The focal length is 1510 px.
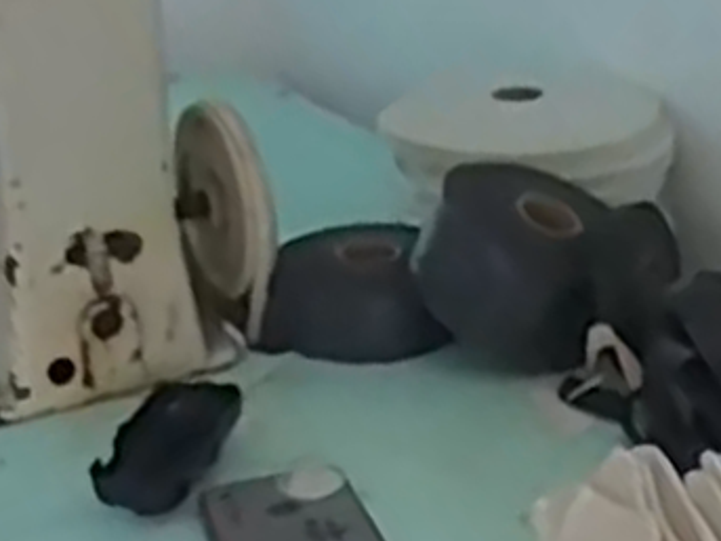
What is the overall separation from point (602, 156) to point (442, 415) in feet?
0.736

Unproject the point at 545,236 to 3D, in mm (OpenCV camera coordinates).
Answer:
(109, -20, 889)

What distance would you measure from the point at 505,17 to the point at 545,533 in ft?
3.035

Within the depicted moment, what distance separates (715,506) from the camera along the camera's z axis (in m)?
0.674

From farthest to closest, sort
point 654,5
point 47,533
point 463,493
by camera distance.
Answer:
point 654,5 → point 463,493 → point 47,533

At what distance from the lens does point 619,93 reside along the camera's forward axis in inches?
43.75

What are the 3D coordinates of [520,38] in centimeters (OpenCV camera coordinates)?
(16.5, -23.8, 154.8)

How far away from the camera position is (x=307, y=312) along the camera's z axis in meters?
0.961

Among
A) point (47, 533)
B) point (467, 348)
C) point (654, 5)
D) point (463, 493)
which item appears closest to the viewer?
point (47, 533)

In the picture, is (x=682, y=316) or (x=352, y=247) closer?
(x=682, y=316)

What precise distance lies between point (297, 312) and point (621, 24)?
69.0 cm

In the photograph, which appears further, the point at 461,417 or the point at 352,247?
the point at 352,247

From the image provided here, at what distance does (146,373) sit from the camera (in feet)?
2.987

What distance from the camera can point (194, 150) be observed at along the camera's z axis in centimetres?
96.7

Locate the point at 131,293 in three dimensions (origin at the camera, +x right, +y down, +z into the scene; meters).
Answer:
(-0.137, 0.014, 0.918)

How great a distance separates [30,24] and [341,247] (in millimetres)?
245

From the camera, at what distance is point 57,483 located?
31.16 inches

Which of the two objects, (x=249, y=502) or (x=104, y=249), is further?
(x=104, y=249)

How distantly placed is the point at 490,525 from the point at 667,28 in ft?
2.654

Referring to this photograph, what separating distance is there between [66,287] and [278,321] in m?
0.152

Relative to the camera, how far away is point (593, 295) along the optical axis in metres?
0.885

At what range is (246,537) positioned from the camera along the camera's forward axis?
0.736 metres

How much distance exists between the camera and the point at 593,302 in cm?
88.3
